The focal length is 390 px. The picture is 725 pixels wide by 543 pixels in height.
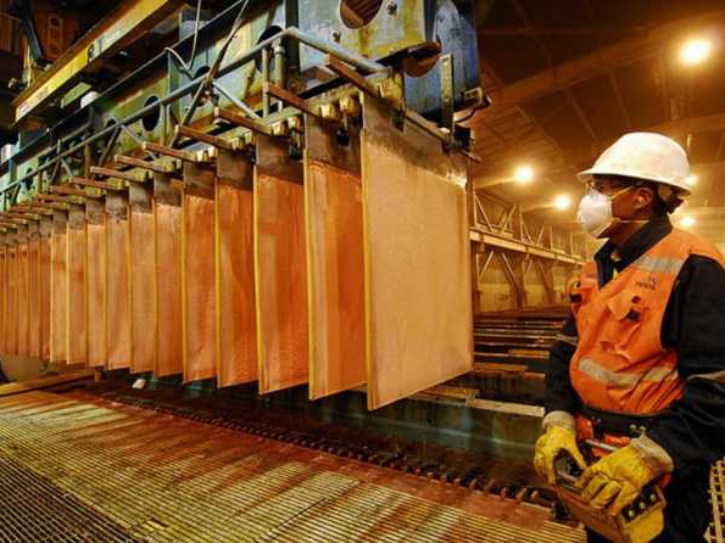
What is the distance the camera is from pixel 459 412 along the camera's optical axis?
224cm

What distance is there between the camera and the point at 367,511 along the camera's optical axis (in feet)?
5.38

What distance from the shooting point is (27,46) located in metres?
4.73

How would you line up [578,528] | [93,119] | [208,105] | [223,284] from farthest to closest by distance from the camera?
[93,119] → [208,105] → [223,284] → [578,528]

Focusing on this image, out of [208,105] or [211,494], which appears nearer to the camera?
[211,494]

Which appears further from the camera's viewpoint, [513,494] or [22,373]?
[22,373]

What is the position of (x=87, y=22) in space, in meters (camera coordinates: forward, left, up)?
(4.65, 3.28, 2.97)

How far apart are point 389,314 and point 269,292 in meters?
0.68

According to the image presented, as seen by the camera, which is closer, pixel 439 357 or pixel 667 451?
pixel 667 451

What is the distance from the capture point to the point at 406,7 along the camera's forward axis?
82.2 inches

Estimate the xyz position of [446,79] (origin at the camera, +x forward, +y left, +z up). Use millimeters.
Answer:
(2253, -486, 1111)

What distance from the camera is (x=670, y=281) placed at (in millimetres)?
1110

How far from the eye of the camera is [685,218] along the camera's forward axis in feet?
49.8

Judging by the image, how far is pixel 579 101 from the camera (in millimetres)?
6592

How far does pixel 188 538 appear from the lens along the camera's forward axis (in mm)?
1492

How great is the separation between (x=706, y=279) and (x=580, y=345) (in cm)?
38

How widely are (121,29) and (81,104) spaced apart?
6.51 feet

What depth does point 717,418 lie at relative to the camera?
3.25 ft

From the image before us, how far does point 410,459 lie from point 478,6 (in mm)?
4729

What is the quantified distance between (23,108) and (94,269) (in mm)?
2824

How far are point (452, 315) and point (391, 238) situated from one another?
0.71m

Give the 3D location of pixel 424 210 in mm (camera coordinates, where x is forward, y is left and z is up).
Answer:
(1959, -312, 310)

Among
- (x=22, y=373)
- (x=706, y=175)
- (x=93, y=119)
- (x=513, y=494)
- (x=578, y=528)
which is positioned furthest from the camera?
(x=706, y=175)
